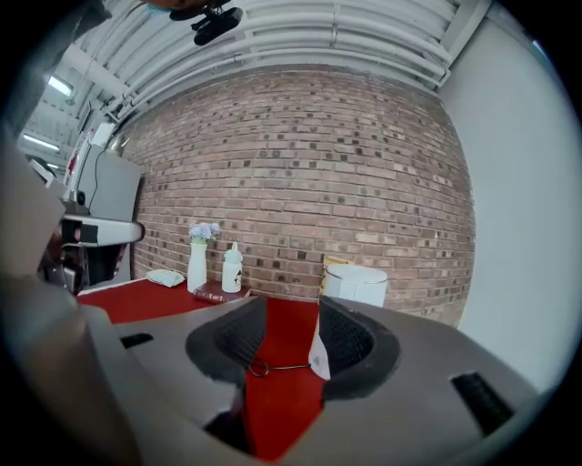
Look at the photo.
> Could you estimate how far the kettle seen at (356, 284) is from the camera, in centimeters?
About 22.8 centimeters
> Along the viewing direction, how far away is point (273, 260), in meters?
About 0.669 meters
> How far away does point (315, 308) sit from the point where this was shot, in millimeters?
About 582 millimeters
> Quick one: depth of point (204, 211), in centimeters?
About 72.0 centimeters
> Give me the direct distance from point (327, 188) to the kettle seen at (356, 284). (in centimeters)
About 53.5 centimeters
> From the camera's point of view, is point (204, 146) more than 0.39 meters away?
Yes
